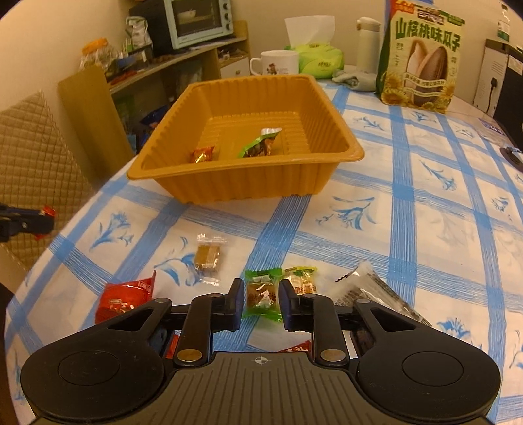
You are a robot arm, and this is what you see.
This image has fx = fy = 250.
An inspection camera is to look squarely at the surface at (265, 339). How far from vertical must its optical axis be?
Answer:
approx. 0°
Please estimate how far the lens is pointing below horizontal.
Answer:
approx. 46°
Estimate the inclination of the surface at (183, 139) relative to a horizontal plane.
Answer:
approx. 76°
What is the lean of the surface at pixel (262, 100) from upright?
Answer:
approx. 16°
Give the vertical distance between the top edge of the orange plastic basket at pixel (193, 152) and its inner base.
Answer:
approx. 65 millimetres
